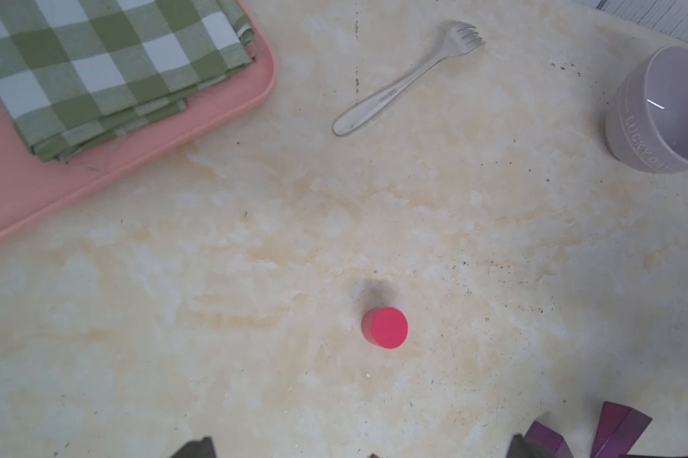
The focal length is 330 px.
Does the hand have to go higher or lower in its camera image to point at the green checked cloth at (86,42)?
up

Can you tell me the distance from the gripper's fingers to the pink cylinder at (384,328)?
roughly 0.154 metres

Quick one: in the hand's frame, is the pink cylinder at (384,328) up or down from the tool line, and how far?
down 0.064 metres

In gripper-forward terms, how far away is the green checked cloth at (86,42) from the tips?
roughly 0.212 metres

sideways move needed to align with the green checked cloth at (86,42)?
left 0.189 metres

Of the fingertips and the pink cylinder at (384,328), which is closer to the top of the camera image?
the pink cylinder at (384,328)

